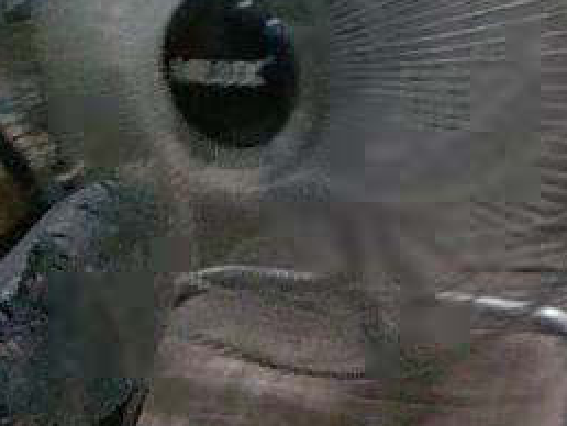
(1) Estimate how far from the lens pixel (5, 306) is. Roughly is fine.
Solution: about 7 centimetres
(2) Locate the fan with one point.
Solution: (234, 73)
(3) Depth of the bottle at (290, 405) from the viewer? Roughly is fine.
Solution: bottle not visible
